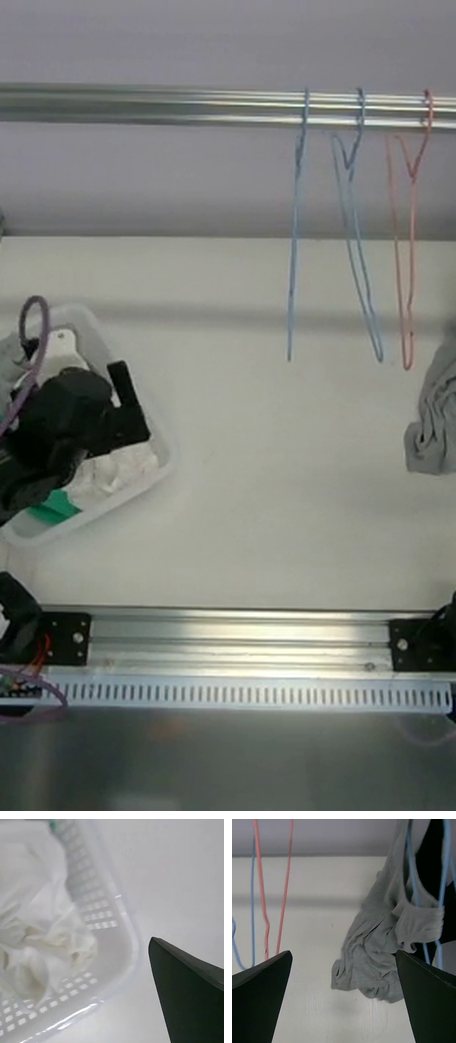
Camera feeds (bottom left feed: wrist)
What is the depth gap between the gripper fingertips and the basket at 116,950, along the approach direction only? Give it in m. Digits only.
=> 0.05
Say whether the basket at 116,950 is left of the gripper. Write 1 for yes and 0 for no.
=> 0
